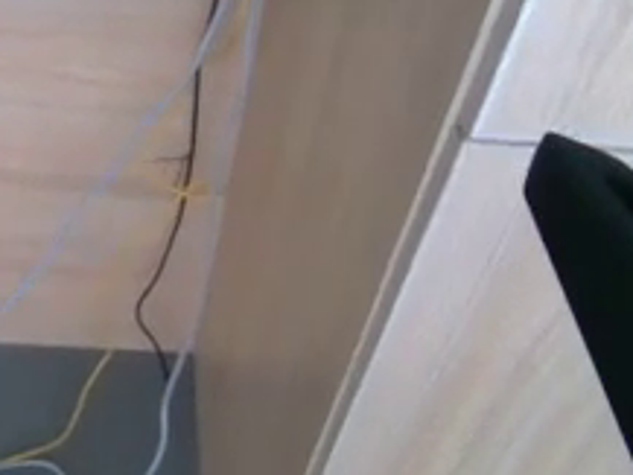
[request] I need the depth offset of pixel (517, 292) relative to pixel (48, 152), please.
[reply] around -49.1 centimeters
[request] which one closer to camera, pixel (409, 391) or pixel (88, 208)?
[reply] pixel (409, 391)
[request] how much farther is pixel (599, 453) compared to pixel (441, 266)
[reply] around 15.9 centimeters
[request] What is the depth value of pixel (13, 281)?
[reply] around 123.2 centimeters
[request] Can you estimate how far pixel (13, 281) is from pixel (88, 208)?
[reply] around 17.2 centimeters
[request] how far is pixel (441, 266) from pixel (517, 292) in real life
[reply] around 5.2 centimeters
